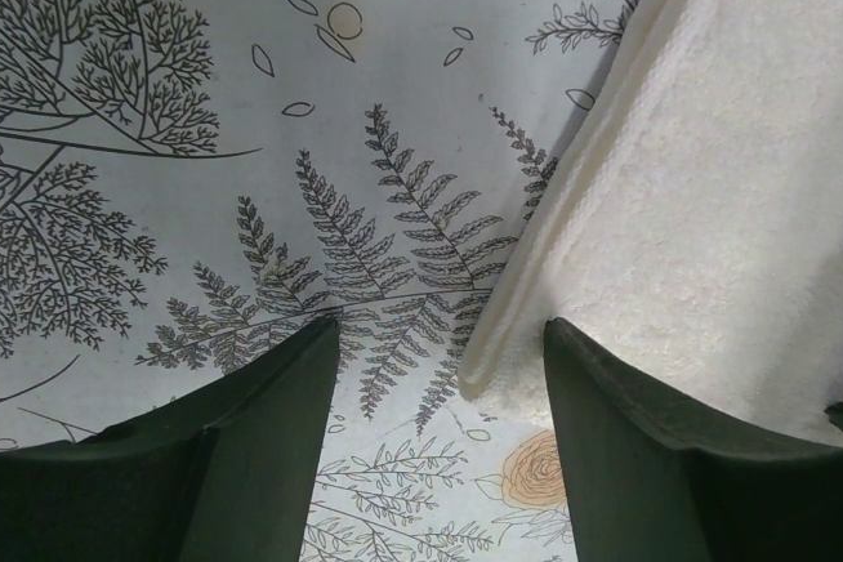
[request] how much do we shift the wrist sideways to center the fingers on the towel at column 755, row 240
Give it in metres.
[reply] Something like 0.088 metres to the right.
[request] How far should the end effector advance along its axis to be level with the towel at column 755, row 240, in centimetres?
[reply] Roughly 2.2 centimetres.
